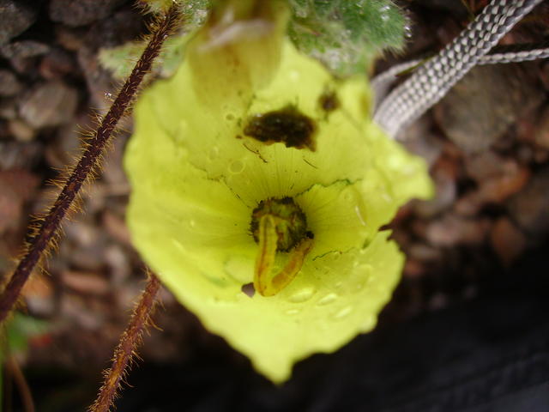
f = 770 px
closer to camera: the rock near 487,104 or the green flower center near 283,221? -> The green flower center, it seems.
